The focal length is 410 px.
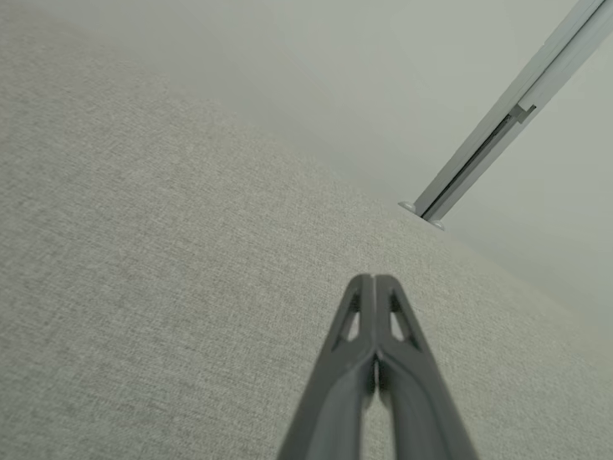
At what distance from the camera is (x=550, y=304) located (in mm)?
423

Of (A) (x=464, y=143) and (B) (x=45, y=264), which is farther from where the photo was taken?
(A) (x=464, y=143)

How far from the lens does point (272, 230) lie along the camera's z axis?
0.28 meters

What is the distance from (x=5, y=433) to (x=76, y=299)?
5.6cm

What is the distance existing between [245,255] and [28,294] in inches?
3.95

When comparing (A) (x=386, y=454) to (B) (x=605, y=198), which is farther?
(B) (x=605, y=198)

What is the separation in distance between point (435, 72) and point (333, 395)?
2.190ft

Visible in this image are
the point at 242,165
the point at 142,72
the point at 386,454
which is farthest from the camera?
the point at 142,72

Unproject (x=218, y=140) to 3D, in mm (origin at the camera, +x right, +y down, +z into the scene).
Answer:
(-65, -68, 338)

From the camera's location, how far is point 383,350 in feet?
0.25

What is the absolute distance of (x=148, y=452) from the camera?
150mm

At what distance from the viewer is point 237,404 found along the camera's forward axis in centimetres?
17.6

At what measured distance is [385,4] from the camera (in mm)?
607

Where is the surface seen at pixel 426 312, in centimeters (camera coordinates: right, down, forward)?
(8.5, 5.9, 28.0)

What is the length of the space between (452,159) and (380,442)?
0.61 m

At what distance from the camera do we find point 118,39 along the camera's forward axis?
710mm

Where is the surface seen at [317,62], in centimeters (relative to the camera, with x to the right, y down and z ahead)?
(1.9, -26.3, 67.0)

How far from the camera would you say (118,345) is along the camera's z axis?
0.573 ft

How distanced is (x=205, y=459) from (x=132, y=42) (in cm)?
70.5

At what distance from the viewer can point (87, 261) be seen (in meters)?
0.20

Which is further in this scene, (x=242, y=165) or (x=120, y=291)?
(x=242, y=165)

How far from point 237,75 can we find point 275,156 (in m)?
0.40

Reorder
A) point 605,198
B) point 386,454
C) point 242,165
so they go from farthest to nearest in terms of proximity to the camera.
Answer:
point 605,198
point 242,165
point 386,454
